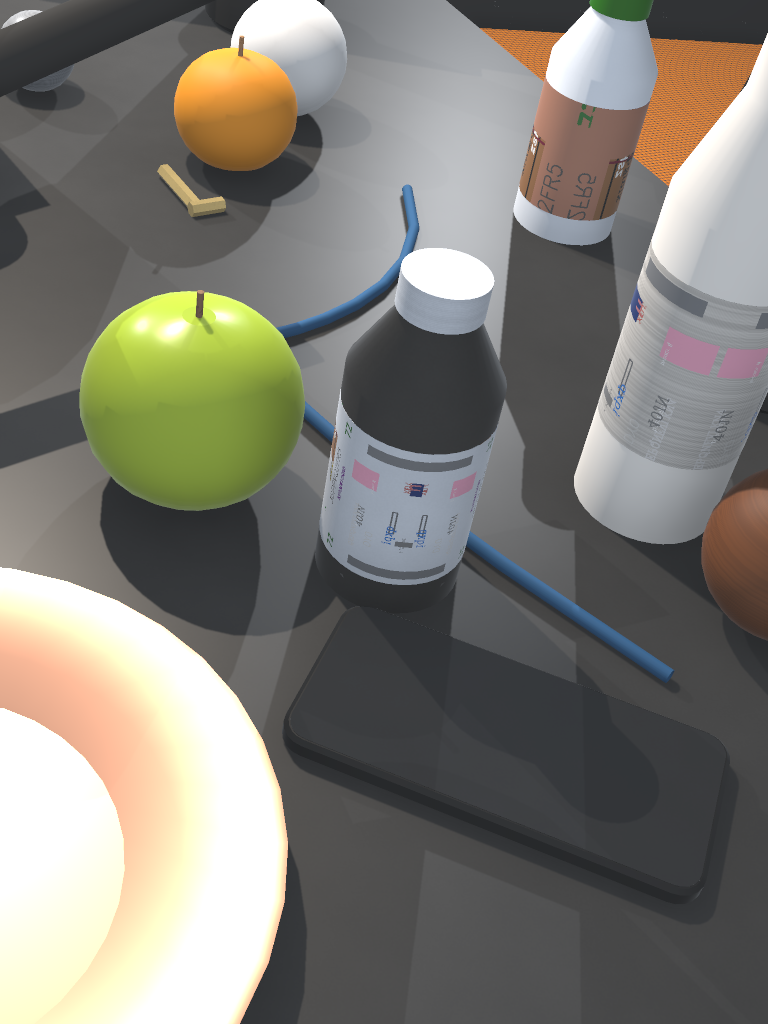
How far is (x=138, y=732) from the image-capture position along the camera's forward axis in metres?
0.407

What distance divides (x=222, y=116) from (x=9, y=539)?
0.937 feet

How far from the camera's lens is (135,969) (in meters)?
0.351

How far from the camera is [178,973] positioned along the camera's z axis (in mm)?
348

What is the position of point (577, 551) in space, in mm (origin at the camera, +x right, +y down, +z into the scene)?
(77, 16, 516)

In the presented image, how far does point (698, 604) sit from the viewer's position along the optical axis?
50.4cm

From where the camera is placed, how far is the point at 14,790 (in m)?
0.392

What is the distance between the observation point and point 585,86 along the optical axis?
2.102 ft

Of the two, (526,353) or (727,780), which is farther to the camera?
(526,353)

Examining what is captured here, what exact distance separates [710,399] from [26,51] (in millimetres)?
289

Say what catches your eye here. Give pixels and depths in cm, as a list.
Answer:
- hex key (189, 196): 66.1 cm
- bottle (412, 438): 42.1 cm

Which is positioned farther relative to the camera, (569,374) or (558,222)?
(558,222)

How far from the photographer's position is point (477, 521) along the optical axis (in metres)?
0.520

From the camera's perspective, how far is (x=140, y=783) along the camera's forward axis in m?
0.396

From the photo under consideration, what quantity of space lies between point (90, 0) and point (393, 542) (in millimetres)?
249

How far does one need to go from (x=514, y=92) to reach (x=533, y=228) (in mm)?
177

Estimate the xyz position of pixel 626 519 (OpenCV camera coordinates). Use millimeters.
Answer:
(97, 3, 522)
